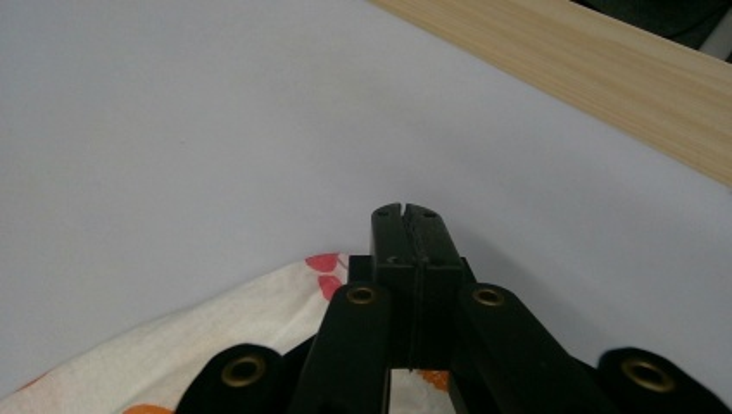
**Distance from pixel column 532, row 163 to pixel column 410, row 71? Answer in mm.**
It's about 76 mm.

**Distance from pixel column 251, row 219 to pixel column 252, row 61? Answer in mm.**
It's about 97 mm.

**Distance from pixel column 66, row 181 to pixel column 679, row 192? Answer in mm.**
It's about 268 mm.

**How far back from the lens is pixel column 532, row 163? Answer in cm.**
16.0 cm.

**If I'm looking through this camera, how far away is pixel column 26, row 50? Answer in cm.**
That's 22.3 cm.

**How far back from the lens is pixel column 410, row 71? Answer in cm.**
It's 19.0 cm away.

